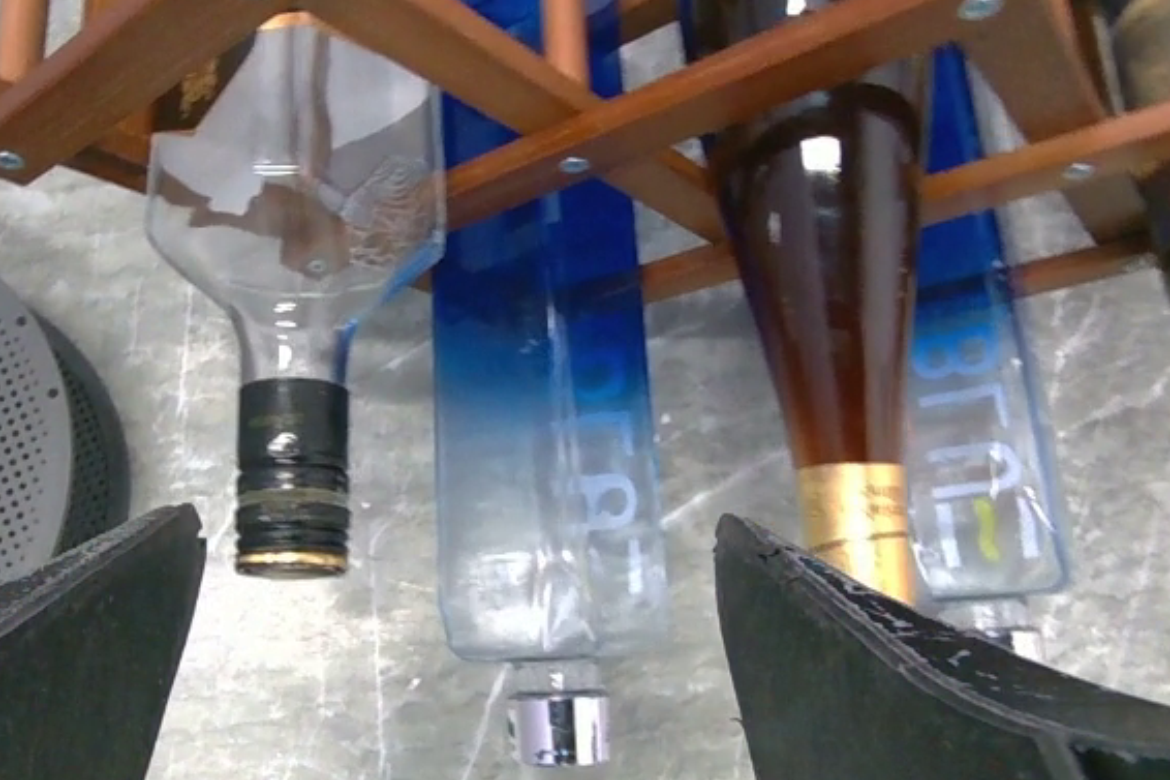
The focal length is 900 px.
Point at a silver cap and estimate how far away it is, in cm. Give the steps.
Pixel: (557, 723)
Endpoints: (509, 729), (606, 729)
Span in pixels = 606 - 509 = 97 px
Physical span ≈ 3.1 cm
Depth = focal length * physical span / span in pixels = 900 * 3.1 / 97 = 28.8 cm
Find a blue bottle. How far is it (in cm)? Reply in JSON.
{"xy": [550, 524], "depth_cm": 28.1}
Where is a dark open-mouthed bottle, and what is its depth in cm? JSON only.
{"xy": [813, 164], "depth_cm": 25.4}
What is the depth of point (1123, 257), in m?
0.33
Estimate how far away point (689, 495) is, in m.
0.39
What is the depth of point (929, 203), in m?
0.28
